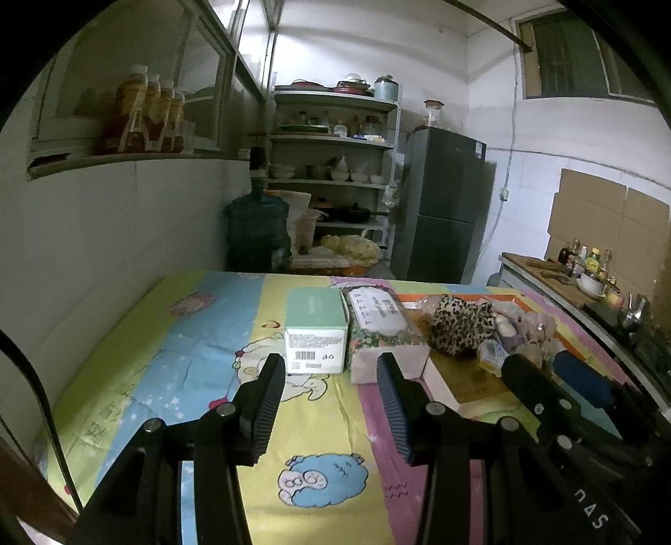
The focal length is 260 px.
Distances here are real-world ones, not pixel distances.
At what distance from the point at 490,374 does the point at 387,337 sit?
166 mm

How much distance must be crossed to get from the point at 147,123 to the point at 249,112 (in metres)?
1.582

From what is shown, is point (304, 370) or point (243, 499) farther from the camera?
point (304, 370)

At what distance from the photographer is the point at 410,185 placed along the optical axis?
1.944 meters

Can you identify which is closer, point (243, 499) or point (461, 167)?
point (243, 499)

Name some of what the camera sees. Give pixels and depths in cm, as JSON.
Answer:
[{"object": "mint-green box", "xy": [317, 331], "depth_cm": 25.4}, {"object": "leopard-print cloth", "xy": [461, 325], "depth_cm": 32.1}]

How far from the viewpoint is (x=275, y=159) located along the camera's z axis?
1918 millimetres

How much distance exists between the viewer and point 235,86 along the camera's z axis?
1.032m

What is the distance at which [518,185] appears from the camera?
148.6 centimetres

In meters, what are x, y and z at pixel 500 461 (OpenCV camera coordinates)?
(0.049, 0.049, 0.050)

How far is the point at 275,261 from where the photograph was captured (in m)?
1.034

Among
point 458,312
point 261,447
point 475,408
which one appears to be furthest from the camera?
point 458,312

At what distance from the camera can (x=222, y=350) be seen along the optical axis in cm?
30.0

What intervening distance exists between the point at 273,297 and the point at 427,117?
89.97 inches

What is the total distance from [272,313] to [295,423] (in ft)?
0.661

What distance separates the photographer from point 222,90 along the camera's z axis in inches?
33.24

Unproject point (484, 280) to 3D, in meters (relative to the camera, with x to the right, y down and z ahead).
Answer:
(1.364, -0.115, 2.043)

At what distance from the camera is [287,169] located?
1795mm
